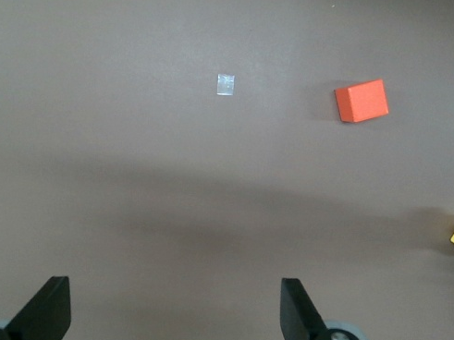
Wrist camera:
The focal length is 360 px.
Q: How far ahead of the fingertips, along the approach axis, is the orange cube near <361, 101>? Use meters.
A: About 0.34 meters, forward only.
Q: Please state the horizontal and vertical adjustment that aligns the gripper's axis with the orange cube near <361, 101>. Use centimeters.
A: The gripper should go 23 centimeters right and 10 centimeters up.
